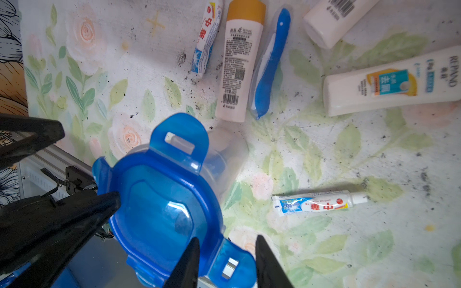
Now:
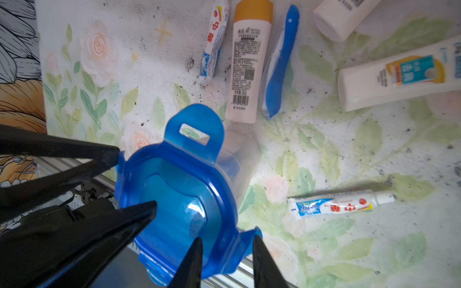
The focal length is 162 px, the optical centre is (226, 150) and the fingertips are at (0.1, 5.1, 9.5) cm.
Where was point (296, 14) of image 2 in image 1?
[288, 17]
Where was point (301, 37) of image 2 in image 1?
[291, 41]
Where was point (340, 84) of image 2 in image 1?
[325, 90]
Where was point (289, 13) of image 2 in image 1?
[281, 16]
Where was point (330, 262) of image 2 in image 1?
[308, 256]
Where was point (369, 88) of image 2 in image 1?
[350, 96]
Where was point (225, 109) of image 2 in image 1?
[216, 107]
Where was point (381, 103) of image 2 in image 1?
[361, 111]
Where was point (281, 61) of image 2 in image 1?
[271, 63]
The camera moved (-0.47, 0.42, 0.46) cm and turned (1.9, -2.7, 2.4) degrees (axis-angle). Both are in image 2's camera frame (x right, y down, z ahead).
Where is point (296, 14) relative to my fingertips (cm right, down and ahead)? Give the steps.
Same point in image 1: (288, 17)
Lens distortion: small
With the camera's turn undone = (288, 17) rotated by (-1.9, 2.7, -2.4) degrees = (290, 21)
Disparity in y = 21 - 14 = 7 px, too small to triangulate
Estimated depth ≈ 16.3 cm
Right of the camera ≈ 7.2 cm
Down from the camera ≈ -12.8 cm
Offset = (right, down, depth) - fingertips = (7.2, -12.8, 16.3) - (0.1, 5.1, 9.5) = (7.1, -17.9, 6.8) cm
Between the fingers? no
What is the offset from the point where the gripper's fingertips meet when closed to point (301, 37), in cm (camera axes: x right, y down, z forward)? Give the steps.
Same point in image 1: (291, 41)
Lens distortion: small
With the camera's turn undone = (291, 41) rotated by (-1.9, 2.7, -2.4) degrees = (294, 44)
Disparity in x = 294 - 301 = -7 px, too small to triangulate
Estimated depth ≈ 17.6 cm
Right of the camera ≈ 8.2 cm
Down from the camera ≈ -11.5 cm
Offset = (right, down, depth) - fingertips = (8.2, -11.5, 17.6) - (0.1, 5.1, 9.5) = (8.1, -16.6, 8.1) cm
Between the fingers? no
